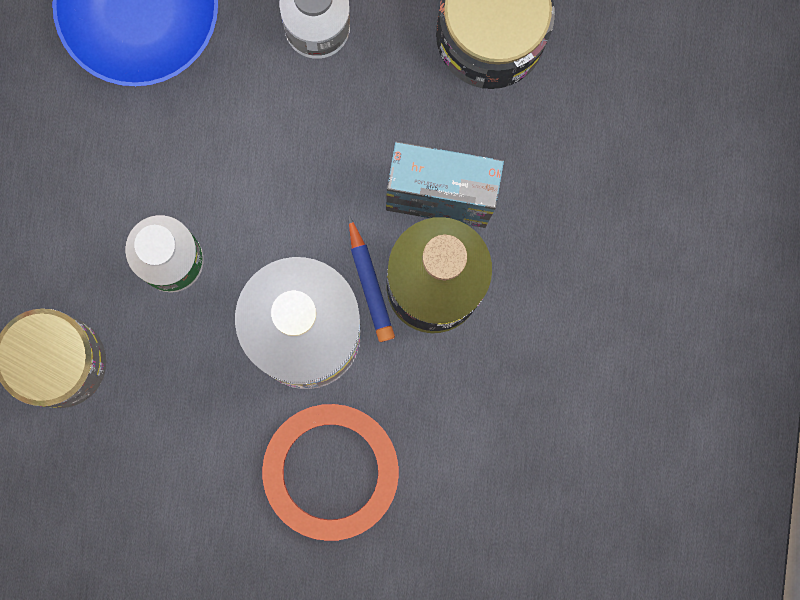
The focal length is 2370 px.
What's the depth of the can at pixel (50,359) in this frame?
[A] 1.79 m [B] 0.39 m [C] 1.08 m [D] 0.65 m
[A] 1.79 m

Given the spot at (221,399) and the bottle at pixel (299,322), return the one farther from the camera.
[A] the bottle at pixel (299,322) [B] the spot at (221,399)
[B] the spot at (221,399)

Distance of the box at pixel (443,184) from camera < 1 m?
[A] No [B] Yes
[A] No

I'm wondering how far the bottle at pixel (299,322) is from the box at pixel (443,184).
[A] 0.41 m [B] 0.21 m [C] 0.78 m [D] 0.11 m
[B] 0.21 m

